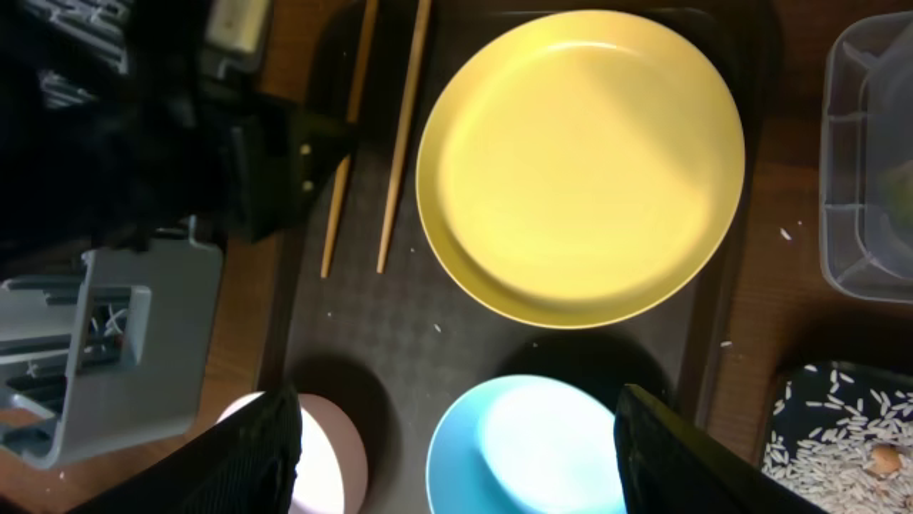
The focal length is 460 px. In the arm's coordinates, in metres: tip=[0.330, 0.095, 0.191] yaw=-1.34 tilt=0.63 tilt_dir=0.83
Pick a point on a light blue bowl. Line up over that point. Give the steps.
Light blue bowl: at (521, 451)
Spot straight below the gripper: (579, 340)
Offset right in the image: about -0.036 m
Offset up in the image: about -0.070 m
Image right, in the arm's axes = (cos(yaw), sin(yaw)) = (cos(-1.34), sin(-1.34)) = (0.229, -0.973)
Image up, in the arm's axes = (-sin(yaw), cos(yaw)) = (0.973, 0.229)
Move = offset right * image right + offset up * image up = -0.036 * (0.229, -0.973) + (-0.070) * (0.973, 0.229) = (-0.076, 0.019) m
Goal = tip + move = (0.330, 0.095) + (-0.076, 0.019) = (0.254, 0.114) m
Length of the move = sqrt((-0.076)^2 + 0.019^2) = 0.078 m
Lined up before moving (within 0.02 m)? 0.078 >= 0.02, so no
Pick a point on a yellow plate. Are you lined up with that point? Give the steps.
Yellow plate: at (581, 152)
Spot straight below the gripper: (579, 340)
Offset right in the image: about 0.003 m
Offset up in the image: about 0.112 m
Image right, in the arm's axes = (cos(yaw), sin(yaw)) = (cos(-1.34), sin(-1.34)) = (0.229, -0.973)
Image up, in the arm's axes = (-sin(yaw), cos(yaw)) = (0.973, 0.229)
Move = offset right * image right + offset up * image up = 0.003 * (0.229, -0.973) + 0.112 * (0.973, 0.229) = (0.110, 0.023) m
Goal = tip + move = (0.330, 0.095) + (0.110, 0.023) = (0.440, 0.118) m
Length of the move = sqrt(0.110^2 + 0.023^2) = 0.112 m
Lined up (within 0.02 m)? 0.112 >= 0.02, so no
